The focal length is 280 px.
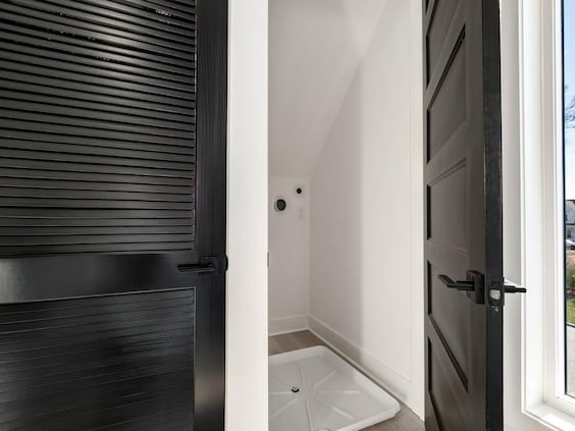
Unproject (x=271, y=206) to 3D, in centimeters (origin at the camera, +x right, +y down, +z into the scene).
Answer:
(-15, -9, 268)

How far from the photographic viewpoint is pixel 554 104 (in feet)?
3.55

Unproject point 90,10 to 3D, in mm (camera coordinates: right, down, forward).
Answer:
(-635, -660, 908)

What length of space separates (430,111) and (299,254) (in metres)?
1.89

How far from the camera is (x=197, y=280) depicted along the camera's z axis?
1.04 m

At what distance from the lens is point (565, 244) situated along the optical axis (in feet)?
3.52

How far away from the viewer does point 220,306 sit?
1081 millimetres

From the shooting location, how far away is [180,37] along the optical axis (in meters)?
1.04

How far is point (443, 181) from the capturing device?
1.02 metres

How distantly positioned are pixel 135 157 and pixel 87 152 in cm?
14

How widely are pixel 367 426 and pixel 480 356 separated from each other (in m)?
1.05

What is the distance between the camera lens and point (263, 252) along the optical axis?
3.82ft

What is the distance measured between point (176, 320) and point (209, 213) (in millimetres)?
404

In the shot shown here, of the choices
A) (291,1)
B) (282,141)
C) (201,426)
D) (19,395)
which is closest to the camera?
(19,395)

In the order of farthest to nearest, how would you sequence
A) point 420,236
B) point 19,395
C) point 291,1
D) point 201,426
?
point 291,1, point 420,236, point 201,426, point 19,395

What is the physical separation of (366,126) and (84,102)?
172 centimetres

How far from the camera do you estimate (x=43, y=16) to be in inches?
33.9

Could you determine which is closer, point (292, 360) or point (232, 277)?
point (232, 277)

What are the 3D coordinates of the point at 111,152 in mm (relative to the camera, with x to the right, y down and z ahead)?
(-587, -211, 941)

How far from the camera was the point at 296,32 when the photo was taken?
2.00m

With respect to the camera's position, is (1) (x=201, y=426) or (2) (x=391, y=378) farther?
(2) (x=391, y=378)

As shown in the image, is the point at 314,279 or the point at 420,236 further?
the point at 314,279

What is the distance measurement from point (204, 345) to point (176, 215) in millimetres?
496
